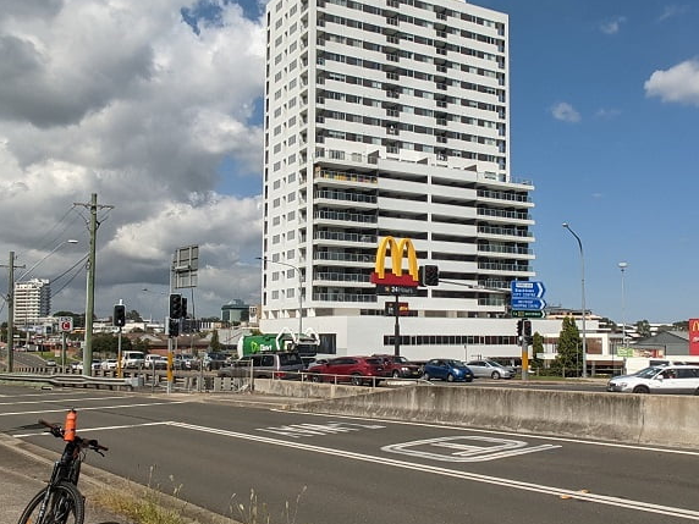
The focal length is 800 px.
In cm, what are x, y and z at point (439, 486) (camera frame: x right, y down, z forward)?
(125, 313, 1096)

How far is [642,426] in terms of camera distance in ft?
51.5

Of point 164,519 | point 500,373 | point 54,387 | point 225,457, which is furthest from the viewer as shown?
point 500,373

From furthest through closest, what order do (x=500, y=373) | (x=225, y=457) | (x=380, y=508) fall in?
(x=500, y=373), (x=225, y=457), (x=380, y=508)

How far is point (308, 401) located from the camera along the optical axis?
97.4ft

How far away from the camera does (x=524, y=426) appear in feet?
61.1

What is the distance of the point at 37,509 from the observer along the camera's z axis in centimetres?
669

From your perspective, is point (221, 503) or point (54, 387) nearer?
point (221, 503)

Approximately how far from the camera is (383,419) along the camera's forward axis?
911 inches

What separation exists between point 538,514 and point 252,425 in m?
13.2

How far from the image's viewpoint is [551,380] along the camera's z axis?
5841 centimetres

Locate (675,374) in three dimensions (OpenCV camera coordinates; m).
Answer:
(15.88, 5.51, 38.16)

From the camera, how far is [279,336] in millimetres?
72248

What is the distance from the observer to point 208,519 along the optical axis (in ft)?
28.5

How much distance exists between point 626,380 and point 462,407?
21781 mm

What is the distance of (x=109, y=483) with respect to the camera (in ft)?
37.1

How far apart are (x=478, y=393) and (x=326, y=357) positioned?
4856cm

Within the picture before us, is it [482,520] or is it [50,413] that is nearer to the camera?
[482,520]

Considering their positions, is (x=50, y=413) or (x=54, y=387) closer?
(x=50, y=413)

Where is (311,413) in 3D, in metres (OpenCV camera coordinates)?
(-1.22, 4.92, 25.69)

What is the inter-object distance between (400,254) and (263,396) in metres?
30.5

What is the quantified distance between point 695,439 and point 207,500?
9.30m

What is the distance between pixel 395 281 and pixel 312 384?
24.9m
